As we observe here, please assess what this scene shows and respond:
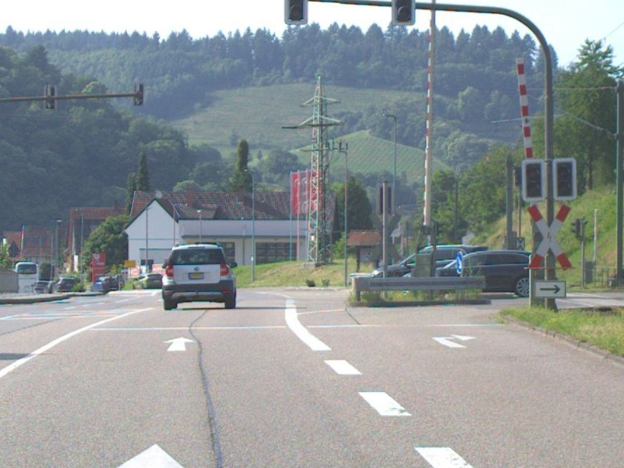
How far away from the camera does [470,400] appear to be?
21.0m

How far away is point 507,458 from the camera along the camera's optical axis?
15.9 meters

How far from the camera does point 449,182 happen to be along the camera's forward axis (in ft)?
204

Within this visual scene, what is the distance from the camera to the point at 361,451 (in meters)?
16.4

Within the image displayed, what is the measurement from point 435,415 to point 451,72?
1711 inches

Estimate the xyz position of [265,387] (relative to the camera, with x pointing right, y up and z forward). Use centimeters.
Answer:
(-44, -145, 2316)

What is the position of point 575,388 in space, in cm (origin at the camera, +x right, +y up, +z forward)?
(245, -143, 2273)

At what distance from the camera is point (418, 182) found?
61.4 m

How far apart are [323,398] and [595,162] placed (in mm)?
25196

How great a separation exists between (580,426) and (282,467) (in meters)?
3.69

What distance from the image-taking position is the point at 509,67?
46448 mm

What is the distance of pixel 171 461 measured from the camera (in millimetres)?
15584

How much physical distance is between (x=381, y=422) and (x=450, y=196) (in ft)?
143

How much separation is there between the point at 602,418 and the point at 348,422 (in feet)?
6.59

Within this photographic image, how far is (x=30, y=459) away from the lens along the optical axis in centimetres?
1571

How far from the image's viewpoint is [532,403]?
20.8 meters

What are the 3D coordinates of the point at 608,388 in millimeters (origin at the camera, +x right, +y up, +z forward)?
(2744, -1427, 22663)
